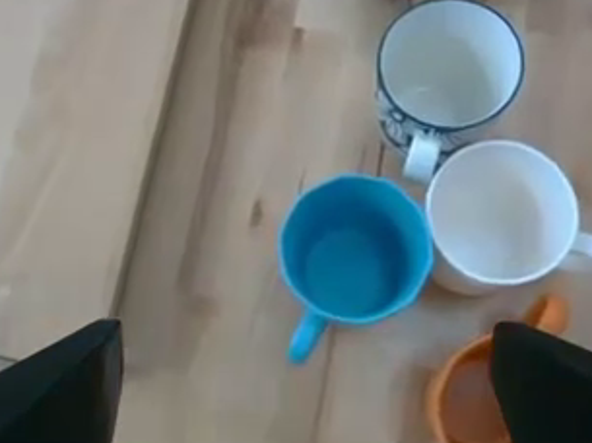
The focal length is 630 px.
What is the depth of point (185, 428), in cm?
44.7
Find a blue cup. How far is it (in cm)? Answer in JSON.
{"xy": [356, 241], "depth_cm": 44.8}
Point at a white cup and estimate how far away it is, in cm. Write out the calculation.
Pixel: (503, 203)
Edge pixels: (498, 139), (531, 280)
Apparent span = √((531 − 498)² + (280 − 139)²) = 145 px
Actual span ≈ 8.4 cm
Depth = focal length × actual span ÷ apparent span = 630 × 8.4 ÷ 145 = 36.5 cm
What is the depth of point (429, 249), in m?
0.356
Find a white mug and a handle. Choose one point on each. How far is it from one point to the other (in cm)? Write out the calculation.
White mug: at (451, 43), depth ≈ 39.0 cm
Handle: at (305, 339), depth ≈ 36.8 cm
Gap across the image ≈ 20.2 cm
Depth gap = 39.0 − 36.8 = 2.2 cm
Total distance = √(gap across the image² + depth gap²) = √(20.2² + 2.2²) = 20.3 cm
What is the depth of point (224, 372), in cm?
45.2
